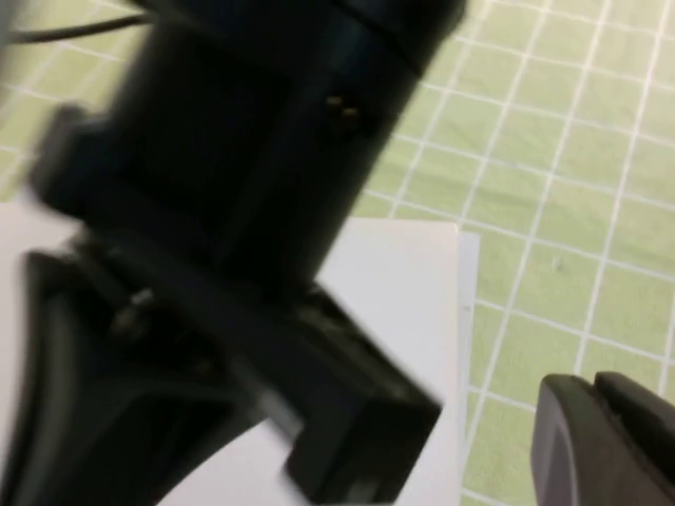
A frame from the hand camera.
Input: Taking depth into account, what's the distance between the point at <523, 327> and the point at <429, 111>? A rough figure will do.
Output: 7 inches
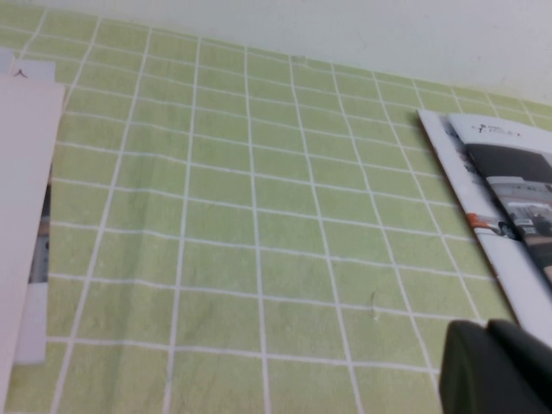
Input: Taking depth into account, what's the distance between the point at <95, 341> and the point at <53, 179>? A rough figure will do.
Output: 5 inches
